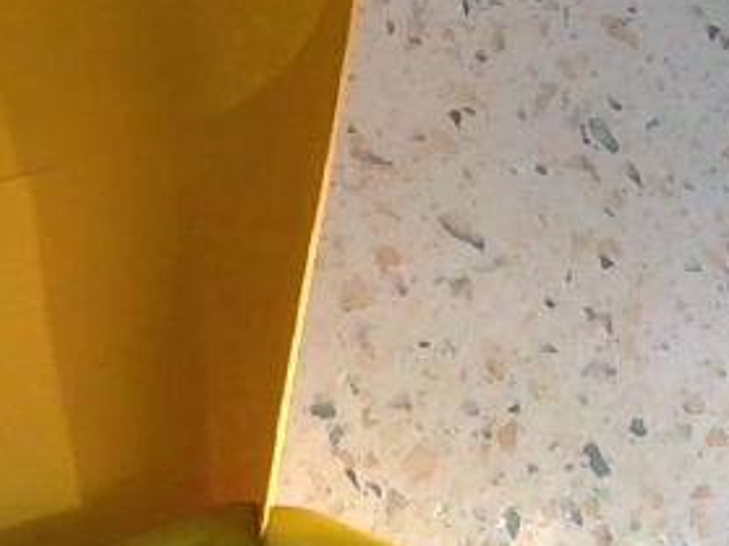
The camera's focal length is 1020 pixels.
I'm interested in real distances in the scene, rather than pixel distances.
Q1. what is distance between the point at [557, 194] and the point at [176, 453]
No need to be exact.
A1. Straight line: 2 in.

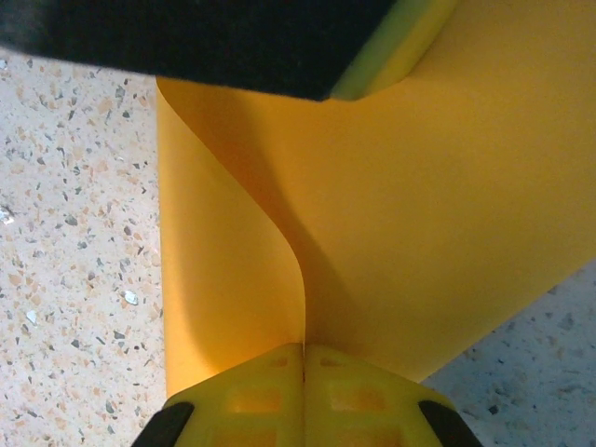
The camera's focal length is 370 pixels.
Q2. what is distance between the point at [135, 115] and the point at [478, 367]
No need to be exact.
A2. Straight line: 4 in.

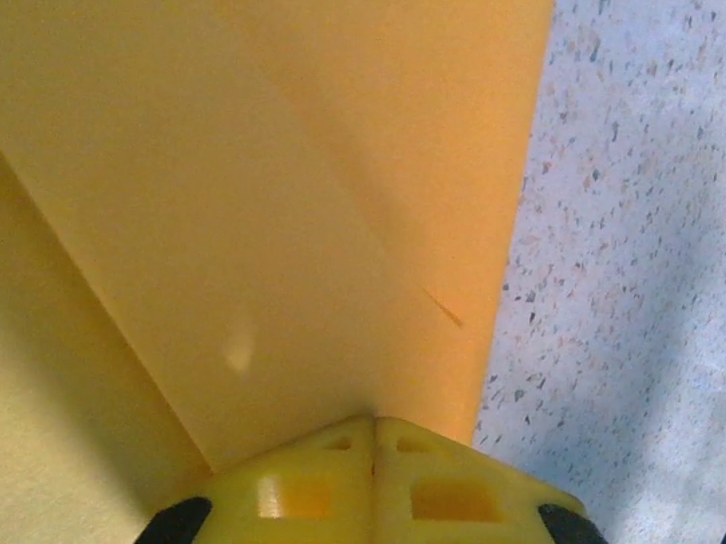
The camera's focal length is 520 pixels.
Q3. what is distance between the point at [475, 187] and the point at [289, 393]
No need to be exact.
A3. Straight line: 2 in.

